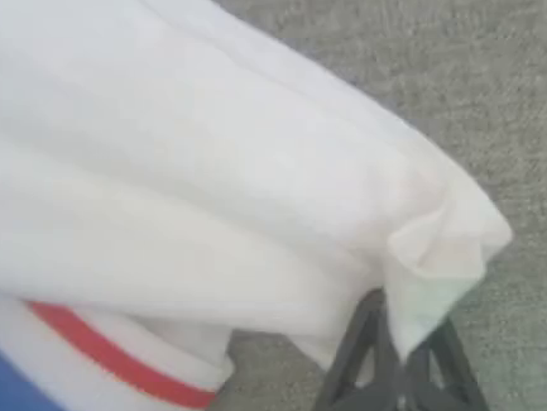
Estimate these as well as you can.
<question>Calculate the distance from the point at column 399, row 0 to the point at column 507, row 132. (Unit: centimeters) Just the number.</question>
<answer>2.8</answer>
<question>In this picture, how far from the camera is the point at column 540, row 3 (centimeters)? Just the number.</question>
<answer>9.6</answer>
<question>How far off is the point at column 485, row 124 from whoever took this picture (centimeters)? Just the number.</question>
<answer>9.9</answer>
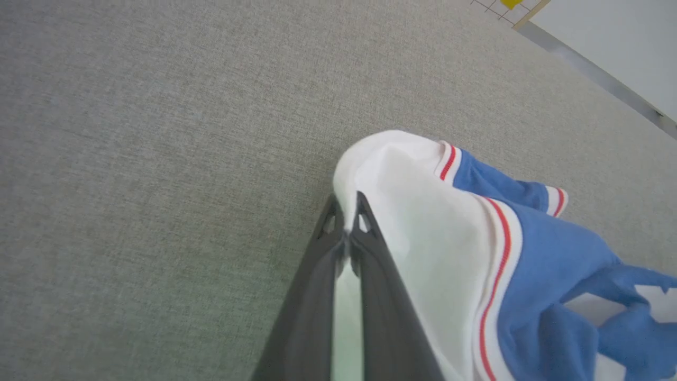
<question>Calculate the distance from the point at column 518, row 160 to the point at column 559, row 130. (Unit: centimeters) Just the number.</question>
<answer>7.6</answer>
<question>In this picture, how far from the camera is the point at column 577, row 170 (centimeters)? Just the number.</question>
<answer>22.2</answer>
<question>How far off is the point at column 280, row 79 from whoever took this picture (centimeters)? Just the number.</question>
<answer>15.4</answer>
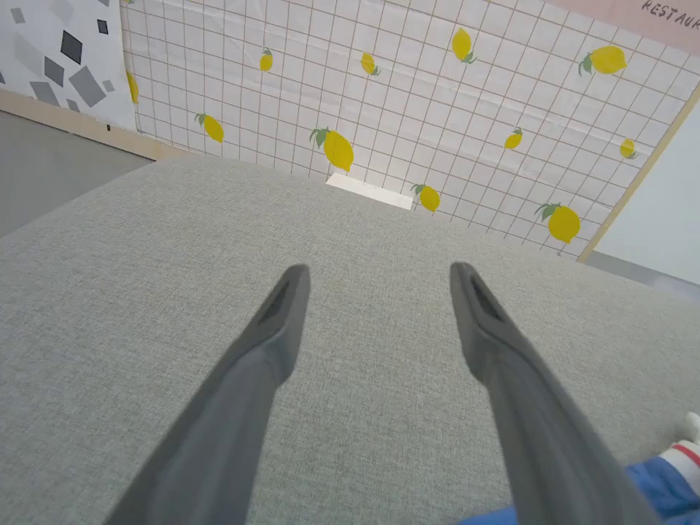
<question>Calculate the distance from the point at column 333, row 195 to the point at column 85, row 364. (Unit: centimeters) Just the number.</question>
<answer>26.6</answer>
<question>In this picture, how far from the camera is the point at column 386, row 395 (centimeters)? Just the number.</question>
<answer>20.1</answer>
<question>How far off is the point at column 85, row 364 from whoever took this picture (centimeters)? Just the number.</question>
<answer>18.9</answer>
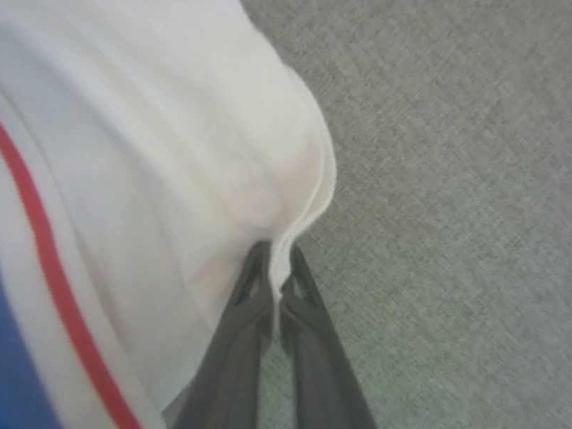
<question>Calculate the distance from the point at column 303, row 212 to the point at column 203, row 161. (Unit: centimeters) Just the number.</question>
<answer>3.1</answer>
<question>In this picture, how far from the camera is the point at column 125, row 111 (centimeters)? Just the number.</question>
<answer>9.1</answer>
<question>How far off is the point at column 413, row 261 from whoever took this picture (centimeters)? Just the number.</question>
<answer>10.2</answer>
